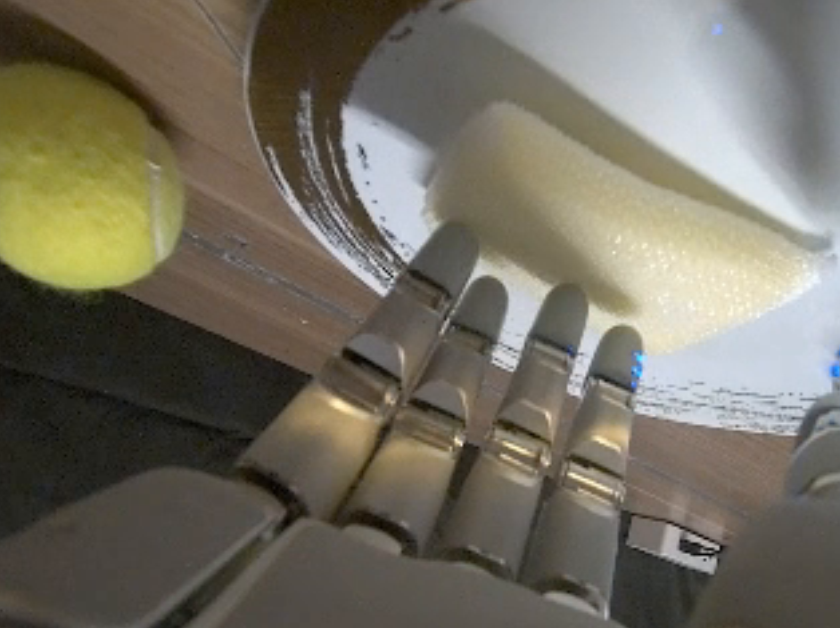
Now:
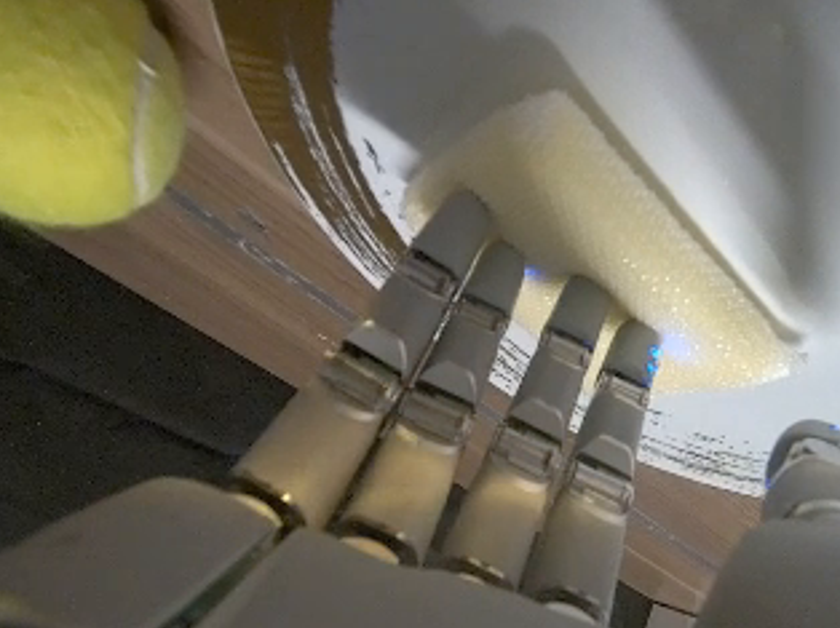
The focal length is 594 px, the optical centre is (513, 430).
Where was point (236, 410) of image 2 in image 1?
[230, 390]
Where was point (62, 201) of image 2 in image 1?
[106, 274]
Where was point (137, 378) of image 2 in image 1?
[137, 372]
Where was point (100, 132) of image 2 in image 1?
[129, 222]
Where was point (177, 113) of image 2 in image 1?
[178, 188]
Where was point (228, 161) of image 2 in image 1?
[213, 204]
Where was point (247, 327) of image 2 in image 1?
[234, 320]
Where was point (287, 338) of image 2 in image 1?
[272, 326]
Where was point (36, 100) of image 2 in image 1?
[83, 209]
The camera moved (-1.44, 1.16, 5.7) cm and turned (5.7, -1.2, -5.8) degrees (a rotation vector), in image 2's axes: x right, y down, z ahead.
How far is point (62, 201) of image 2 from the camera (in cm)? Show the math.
Match in image 1: (106, 274)
Lens distortion: small, but non-square pixels can throw off triangulation
Depth ≈ 14.9 cm
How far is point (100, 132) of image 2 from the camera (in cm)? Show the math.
Match in image 1: (129, 222)
Lens distortion: small, but non-square pixels can throw off triangulation
Depth ≈ 14.2 cm
